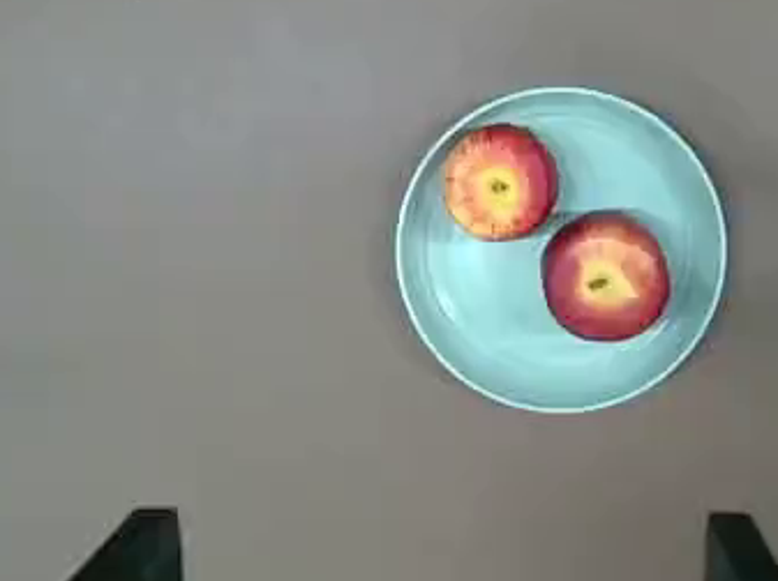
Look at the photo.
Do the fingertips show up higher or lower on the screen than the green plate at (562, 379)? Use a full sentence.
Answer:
The fingertips are lower in the image.
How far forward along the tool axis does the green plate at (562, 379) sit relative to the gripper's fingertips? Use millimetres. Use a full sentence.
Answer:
The approach-axis offset between the TCP and the green plate at (562, 379) is 397 mm.
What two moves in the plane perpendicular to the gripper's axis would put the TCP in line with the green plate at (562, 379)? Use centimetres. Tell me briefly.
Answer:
It's 4.3 cm right and 8.9 cm down.
